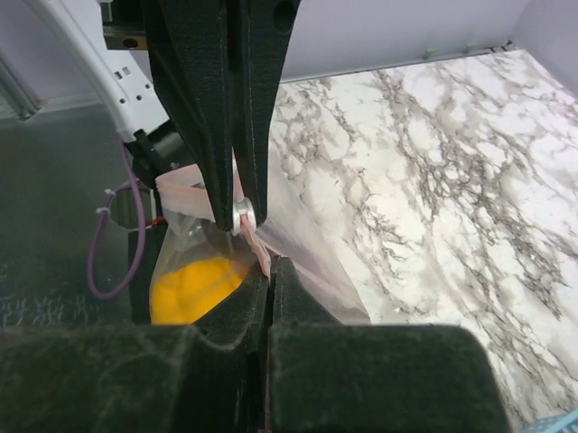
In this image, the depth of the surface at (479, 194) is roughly 56.2 centimeters.
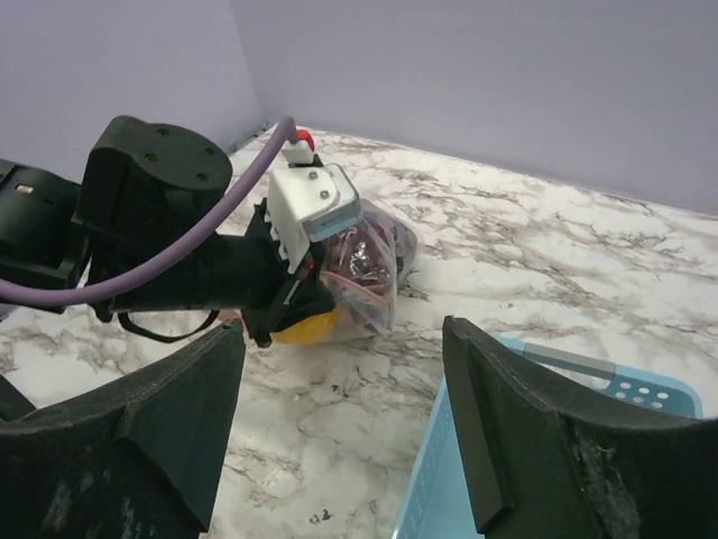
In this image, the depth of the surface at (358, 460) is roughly 44.9 centimeters.
